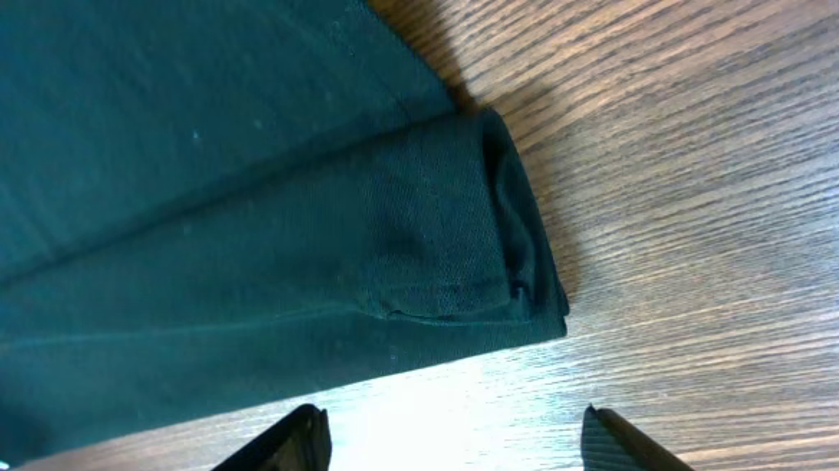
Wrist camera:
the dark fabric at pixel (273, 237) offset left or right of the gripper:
Left by 67 millimetres
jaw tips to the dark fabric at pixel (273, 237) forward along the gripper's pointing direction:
85 millimetres
